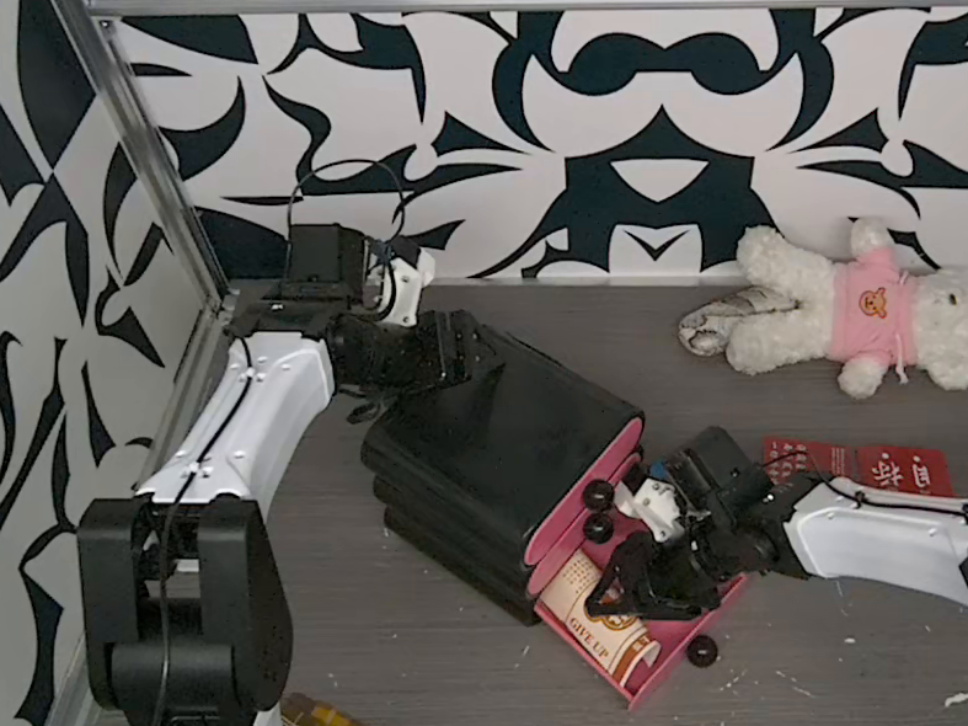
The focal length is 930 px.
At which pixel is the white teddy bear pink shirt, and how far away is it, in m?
(881, 311), 1.093 m
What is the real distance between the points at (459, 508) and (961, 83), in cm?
72.9
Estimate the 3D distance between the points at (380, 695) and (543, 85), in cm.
66.8
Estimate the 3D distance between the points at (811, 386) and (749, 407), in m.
0.08
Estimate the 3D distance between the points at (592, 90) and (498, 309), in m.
0.33
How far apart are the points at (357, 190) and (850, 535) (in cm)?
77.7
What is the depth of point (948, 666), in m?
0.91
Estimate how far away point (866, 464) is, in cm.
105.9
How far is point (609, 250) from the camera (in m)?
1.24
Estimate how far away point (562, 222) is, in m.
1.20
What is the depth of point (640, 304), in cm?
122.2
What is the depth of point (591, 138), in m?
1.10
